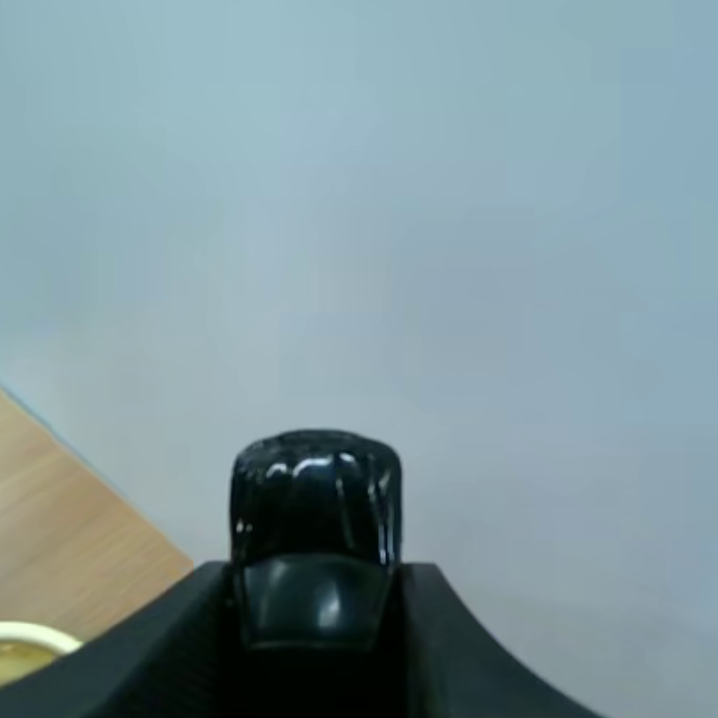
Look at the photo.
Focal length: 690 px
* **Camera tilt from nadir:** 49 deg
